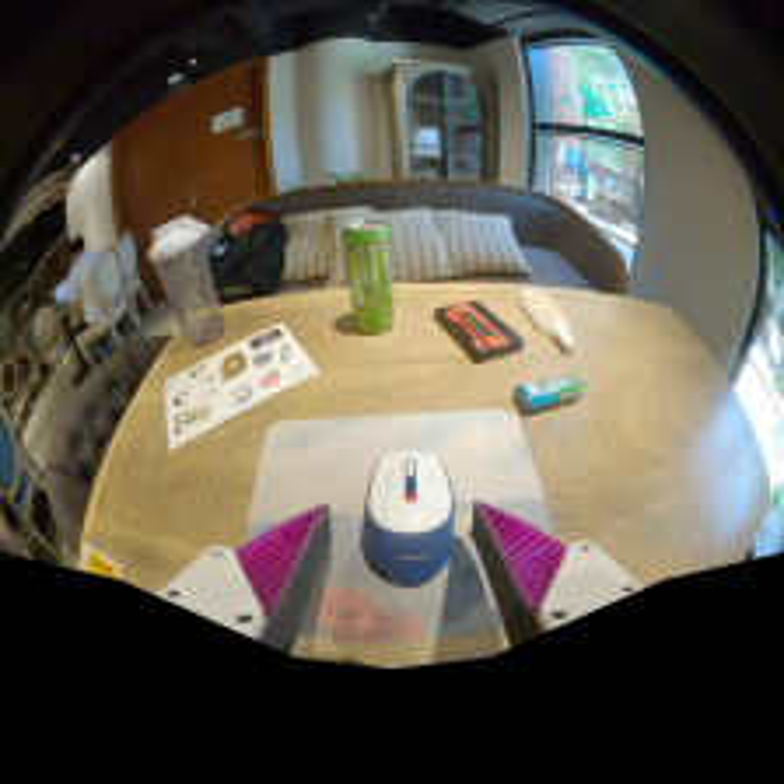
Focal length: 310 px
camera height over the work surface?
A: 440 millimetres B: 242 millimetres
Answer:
B
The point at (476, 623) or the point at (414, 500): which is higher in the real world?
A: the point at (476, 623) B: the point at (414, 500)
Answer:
B
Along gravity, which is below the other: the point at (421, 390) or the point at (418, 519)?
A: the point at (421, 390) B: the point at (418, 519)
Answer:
A
